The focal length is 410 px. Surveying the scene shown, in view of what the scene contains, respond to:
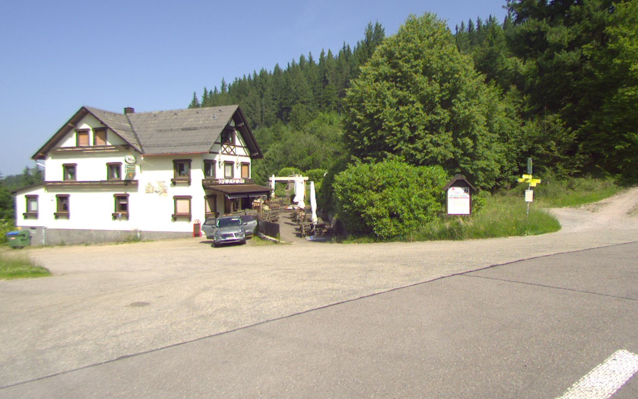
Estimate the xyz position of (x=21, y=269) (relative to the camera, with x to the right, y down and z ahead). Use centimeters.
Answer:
(-1333, 300, 1912)

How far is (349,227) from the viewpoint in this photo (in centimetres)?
2033

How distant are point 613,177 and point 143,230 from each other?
33860mm

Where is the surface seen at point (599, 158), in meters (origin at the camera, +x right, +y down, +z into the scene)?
(22.65, -3.18, 32.11)

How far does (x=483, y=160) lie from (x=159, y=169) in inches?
895

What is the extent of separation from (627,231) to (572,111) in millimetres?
22858

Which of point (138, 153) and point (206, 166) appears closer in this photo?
point (138, 153)

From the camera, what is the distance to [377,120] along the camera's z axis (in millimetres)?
22931

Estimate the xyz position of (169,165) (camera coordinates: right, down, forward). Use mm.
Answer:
(-11083, -2473, 30744)

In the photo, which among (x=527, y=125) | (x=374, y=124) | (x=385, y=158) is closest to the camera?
(x=385, y=158)

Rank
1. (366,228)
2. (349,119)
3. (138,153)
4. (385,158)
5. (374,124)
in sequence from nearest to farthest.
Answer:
1. (366,228)
2. (385,158)
3. (374,124)
4. (349,119)
5. (138,153)

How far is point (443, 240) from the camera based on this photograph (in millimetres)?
16755

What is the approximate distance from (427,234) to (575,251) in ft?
25.9

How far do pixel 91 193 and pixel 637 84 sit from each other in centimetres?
3933

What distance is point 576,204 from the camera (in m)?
23.4

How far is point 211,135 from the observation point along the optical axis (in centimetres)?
3021

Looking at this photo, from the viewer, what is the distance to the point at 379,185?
62.2 ft

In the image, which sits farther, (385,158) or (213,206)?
(213,206)

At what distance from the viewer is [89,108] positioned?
32.4 metres

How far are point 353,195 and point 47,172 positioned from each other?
94.4 ft

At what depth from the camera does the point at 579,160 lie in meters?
27.3

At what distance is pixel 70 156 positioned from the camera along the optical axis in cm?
3383
